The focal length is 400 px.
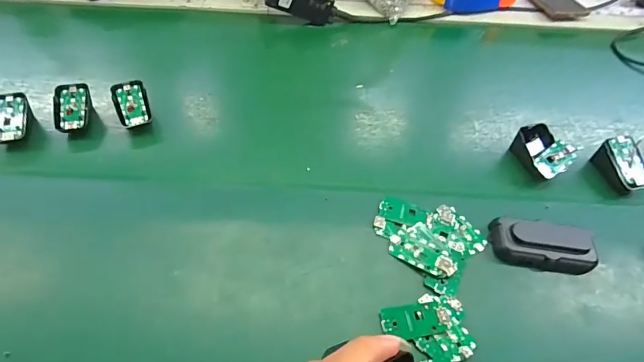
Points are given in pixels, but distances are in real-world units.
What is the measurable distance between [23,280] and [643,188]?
0.727 m

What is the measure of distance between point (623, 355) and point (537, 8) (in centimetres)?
63.7

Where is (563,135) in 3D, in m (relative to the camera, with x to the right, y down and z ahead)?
(0.352, -0.068, 0.609)

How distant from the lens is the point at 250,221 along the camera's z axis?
0.452m

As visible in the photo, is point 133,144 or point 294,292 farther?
point 133,144

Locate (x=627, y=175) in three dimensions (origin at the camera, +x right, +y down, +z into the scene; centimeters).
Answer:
(38.6, -0.7, 53.6)

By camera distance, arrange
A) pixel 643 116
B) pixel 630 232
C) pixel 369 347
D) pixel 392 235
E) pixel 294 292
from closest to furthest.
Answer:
pixel 369 347 → pixel 294 292 → pixel 392 235 → pixel 630 232 → pixel 643 116

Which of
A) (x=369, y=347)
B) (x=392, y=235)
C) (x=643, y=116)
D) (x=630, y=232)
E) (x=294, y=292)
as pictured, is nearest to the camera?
(x=369, y=347)

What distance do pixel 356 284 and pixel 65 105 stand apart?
0.443 meters

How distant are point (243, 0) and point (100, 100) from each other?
0.338 m

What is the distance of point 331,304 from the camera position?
0.410 metres

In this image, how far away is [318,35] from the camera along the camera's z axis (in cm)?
74.6

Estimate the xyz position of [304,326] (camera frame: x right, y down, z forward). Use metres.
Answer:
(-0.019, 0.145, 0.398)

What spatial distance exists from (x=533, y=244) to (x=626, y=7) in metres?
0.692

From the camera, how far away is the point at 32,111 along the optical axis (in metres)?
0.528

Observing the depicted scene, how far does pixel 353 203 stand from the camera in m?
0.479

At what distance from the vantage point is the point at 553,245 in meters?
0.456

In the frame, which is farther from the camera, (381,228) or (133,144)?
(133,144)

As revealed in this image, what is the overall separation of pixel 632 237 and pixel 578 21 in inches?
18.82

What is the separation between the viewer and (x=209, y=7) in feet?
2.381

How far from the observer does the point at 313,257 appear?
0.434 metres

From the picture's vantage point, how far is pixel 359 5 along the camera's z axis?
767mm

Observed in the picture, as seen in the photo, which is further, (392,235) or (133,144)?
(133,144)
